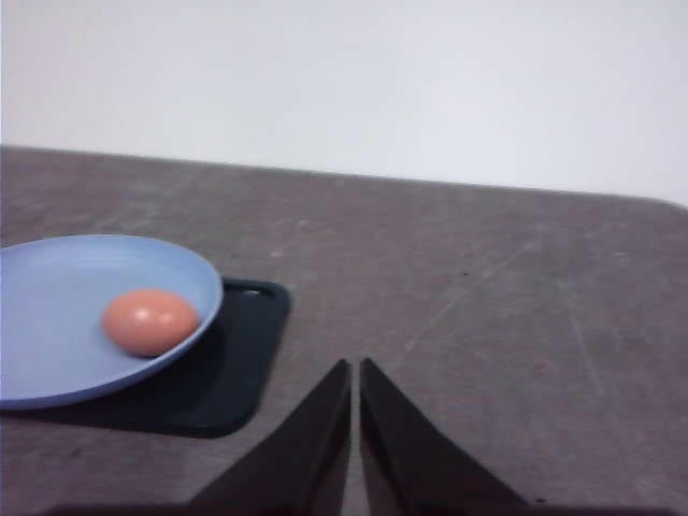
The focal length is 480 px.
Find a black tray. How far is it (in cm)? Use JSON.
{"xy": [204, 397], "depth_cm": 29.9}
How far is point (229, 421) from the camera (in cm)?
28.1
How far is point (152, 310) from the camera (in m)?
0.308
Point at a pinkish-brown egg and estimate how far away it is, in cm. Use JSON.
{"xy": [146, 321], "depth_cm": 30.3}
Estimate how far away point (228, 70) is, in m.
0.668
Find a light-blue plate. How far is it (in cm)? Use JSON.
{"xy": [58, 359], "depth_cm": 31.2}
